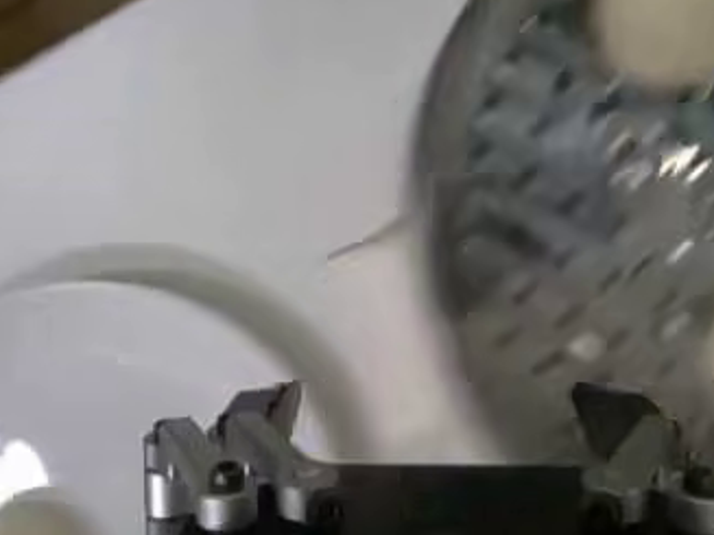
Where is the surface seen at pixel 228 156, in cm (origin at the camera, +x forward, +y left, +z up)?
(46.7, 8.3, 7.2)

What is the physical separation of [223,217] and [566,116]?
24.5cm

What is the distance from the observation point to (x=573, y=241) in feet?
1.057

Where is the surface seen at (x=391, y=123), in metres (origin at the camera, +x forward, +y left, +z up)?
(0.461, -0.023, 0.094)

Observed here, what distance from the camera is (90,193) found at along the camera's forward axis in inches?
18.59

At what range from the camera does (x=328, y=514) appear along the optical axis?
0.151m

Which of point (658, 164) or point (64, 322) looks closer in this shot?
point (658, 164)

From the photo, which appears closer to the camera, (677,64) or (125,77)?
(677,64)

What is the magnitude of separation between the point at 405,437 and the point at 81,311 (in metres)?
0.228

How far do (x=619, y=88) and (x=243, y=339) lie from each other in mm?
271

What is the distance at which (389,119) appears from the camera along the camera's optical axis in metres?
0.460

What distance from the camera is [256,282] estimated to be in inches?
18.93

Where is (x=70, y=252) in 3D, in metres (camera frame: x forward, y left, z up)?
(0.479, 0.186, 0.011)

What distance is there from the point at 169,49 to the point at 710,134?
1.064ft

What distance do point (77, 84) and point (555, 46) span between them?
30.8 cm

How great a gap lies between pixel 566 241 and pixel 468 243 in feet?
0.149

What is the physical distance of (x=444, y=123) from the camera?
31.2 centimetres

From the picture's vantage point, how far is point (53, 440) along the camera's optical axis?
0.497 metres

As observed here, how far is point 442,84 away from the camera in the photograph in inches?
12.13

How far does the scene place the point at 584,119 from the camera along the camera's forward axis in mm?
311

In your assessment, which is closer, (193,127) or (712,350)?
(712,350)
